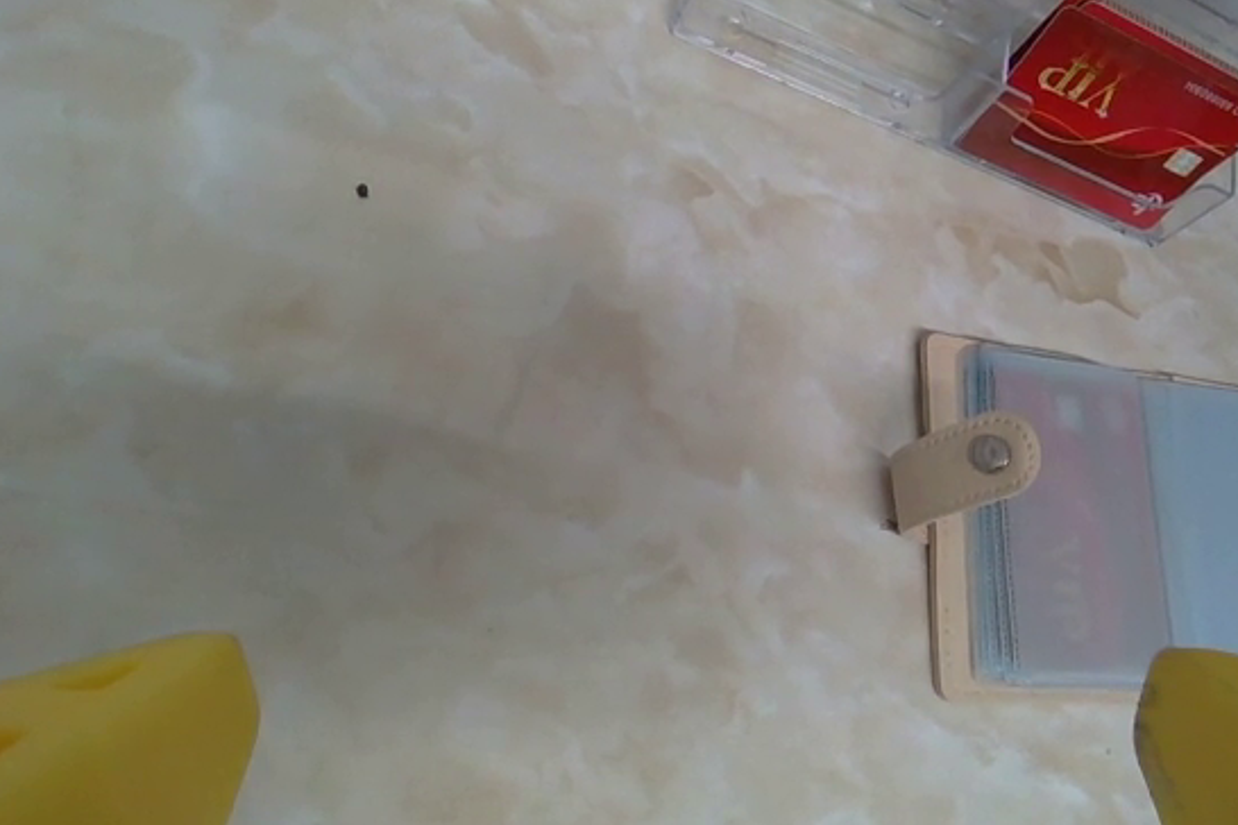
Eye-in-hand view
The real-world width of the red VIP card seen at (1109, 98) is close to 0.060 meters.
